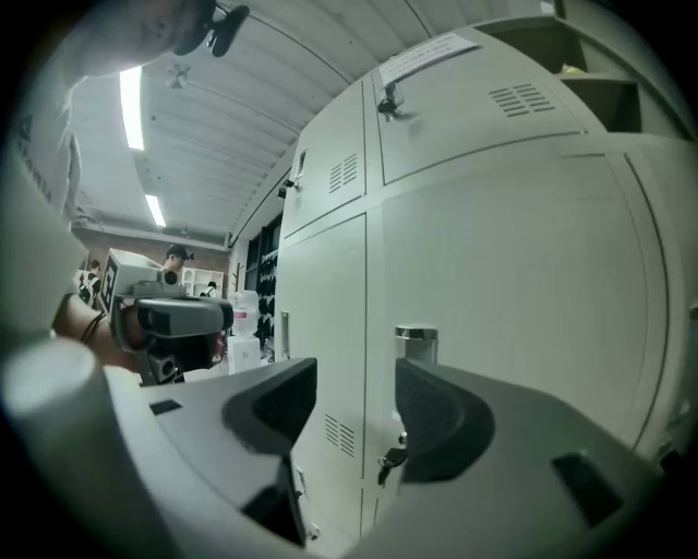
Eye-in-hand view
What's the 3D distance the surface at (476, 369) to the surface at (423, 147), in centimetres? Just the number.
25.1
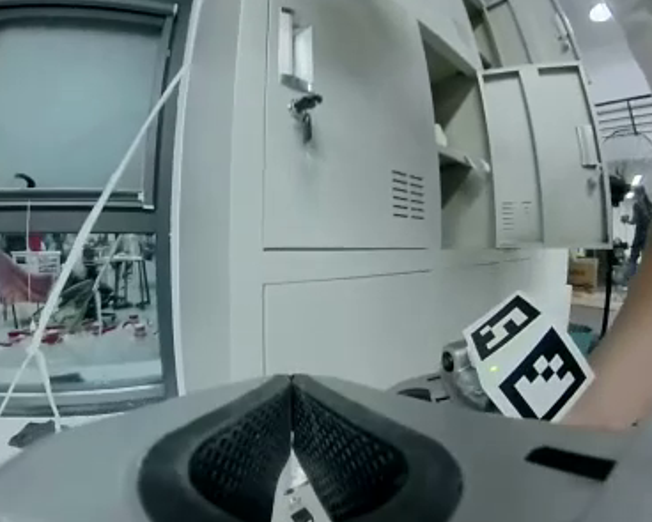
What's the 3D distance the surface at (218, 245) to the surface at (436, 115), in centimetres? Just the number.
69.2
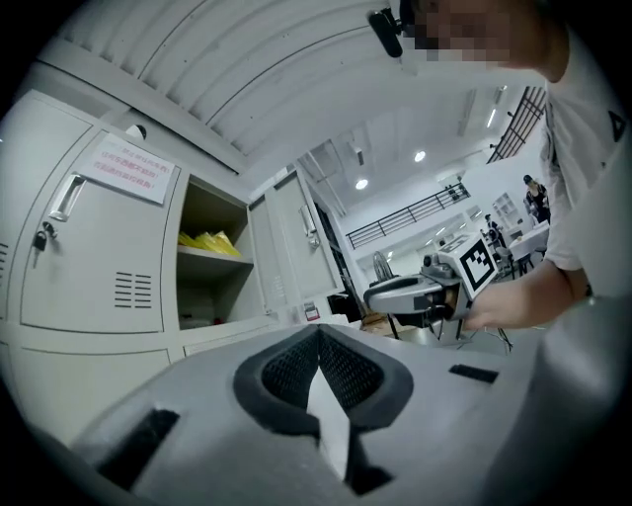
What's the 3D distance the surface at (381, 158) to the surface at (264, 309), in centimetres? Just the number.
581.6
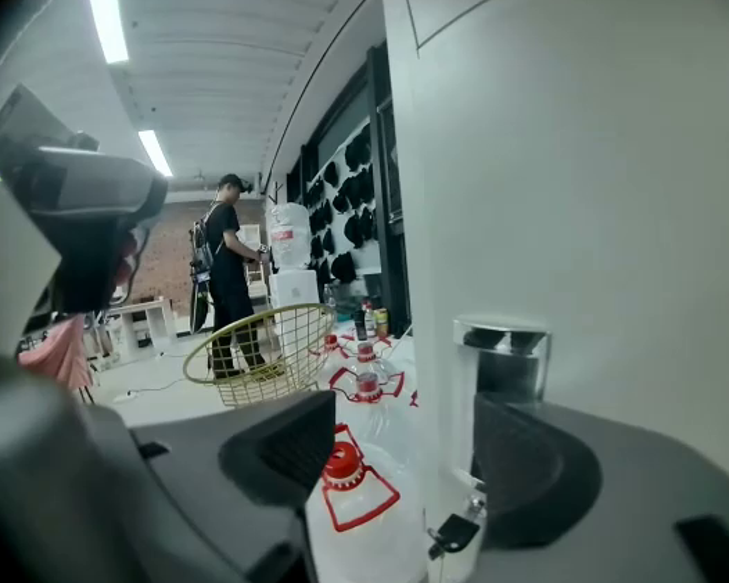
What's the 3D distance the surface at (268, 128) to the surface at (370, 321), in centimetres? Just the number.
310.5
